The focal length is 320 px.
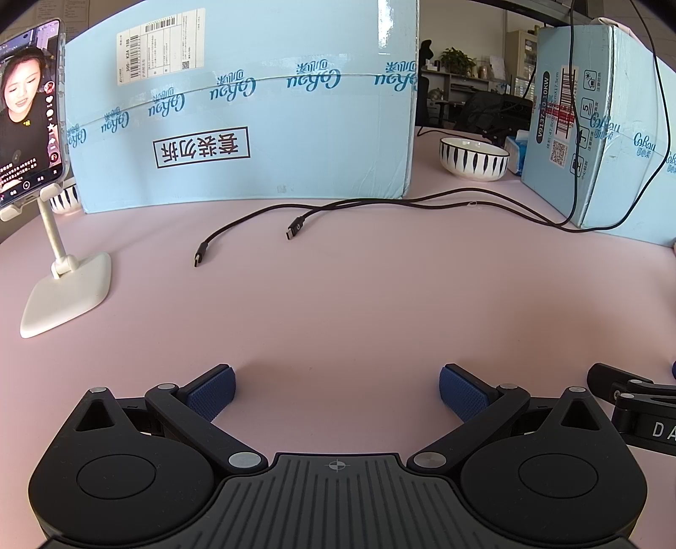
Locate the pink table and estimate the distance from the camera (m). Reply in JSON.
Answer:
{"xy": [359, 296], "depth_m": 0.202}

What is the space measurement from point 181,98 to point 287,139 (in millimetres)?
134

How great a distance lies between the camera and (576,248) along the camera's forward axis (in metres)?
0.265

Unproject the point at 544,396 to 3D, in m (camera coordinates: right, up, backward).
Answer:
(0.109, -0.055, -0.135)

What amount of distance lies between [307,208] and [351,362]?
199mm

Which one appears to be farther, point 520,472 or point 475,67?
point 475,67

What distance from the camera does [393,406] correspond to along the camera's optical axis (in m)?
0.138

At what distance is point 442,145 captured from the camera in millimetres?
415

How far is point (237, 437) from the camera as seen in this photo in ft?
0.405

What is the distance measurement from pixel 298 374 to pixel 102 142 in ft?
1.301

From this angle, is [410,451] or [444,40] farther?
[444,40]

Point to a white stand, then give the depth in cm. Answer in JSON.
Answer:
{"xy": [67, 292], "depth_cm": 19.4}

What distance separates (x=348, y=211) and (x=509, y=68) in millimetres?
3825

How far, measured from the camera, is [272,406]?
0.451 ft

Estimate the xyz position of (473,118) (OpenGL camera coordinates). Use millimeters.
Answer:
(691, 891, -1332)

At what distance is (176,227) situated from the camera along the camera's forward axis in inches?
11.50

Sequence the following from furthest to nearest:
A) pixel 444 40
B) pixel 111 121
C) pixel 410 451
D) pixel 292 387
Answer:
pixel 444 40, pixel 111 121, pixel 292 387, pixel 410 451

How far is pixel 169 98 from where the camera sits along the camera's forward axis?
0.266 meters

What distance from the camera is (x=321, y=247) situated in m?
0.251
